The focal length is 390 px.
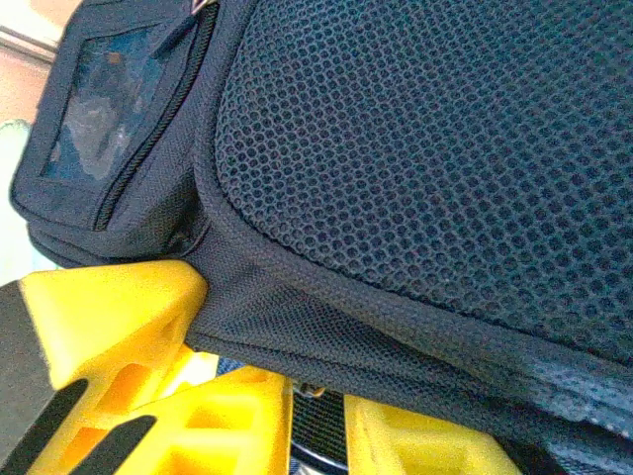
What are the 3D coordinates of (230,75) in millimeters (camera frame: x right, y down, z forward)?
(-19, -37, 89)

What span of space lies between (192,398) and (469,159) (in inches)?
2.65

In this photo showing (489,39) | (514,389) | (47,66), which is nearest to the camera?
(514,389)

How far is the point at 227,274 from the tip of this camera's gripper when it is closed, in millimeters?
34

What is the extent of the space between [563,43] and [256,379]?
0.090 metres

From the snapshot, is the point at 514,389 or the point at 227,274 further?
the point at 227,274

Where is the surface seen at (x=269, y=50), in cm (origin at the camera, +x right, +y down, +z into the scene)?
(-1.0, -4.3, 8.8)

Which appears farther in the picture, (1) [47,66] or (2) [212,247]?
(1) [47,66]

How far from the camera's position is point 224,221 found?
78 millimetres

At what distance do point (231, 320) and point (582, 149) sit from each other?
76 mm

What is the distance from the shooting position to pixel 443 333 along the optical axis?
6.0 cm

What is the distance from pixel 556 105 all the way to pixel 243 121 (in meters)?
0.062

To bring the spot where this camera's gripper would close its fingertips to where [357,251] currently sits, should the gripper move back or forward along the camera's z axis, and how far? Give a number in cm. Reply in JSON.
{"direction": "back", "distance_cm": 2.3}

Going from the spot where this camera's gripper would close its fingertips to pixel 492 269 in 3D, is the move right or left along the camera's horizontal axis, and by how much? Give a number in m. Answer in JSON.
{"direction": "right", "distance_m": 0.028}

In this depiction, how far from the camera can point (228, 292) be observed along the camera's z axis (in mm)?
94

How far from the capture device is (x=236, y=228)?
0.254 ft

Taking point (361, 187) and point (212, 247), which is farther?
point (212, 247)

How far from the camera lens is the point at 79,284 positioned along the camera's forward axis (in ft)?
0.289

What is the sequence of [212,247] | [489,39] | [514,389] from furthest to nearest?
1. [212,247]
2. [489,39]
3. [514,389]

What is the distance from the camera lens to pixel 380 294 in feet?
0.217

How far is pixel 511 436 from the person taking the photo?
0.190 ft

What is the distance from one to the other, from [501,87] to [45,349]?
0.104 meters

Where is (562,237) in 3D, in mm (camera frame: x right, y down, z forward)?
(41, 0, 63)

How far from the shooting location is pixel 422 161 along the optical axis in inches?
2.97

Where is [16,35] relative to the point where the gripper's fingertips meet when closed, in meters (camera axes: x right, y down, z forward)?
(-0.423, -0.320, 0.451)

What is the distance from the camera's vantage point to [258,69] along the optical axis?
0.088 meters
